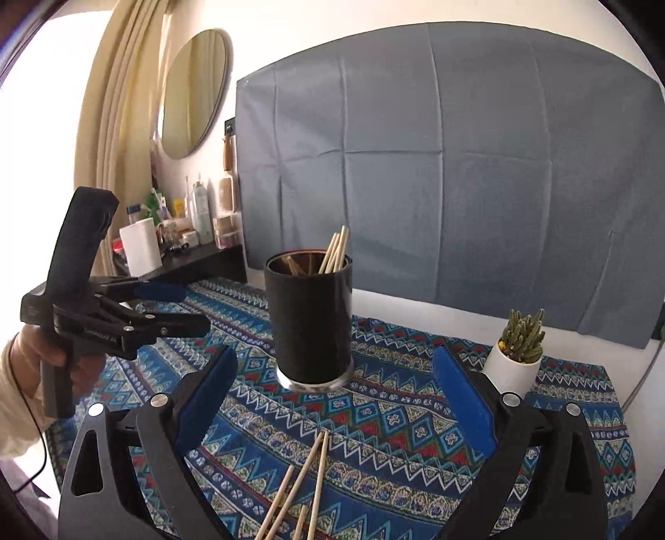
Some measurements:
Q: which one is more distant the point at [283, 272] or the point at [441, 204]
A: point at [441, 204]
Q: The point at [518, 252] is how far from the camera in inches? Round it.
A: 15
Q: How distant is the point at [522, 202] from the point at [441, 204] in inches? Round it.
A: 6
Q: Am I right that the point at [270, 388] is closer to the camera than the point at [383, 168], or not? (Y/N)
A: Y.
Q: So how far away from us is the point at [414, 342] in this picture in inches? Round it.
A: 16
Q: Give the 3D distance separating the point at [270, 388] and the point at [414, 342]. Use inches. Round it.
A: 9
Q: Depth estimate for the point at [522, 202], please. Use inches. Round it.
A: 13
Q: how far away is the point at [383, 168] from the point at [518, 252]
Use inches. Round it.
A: 12
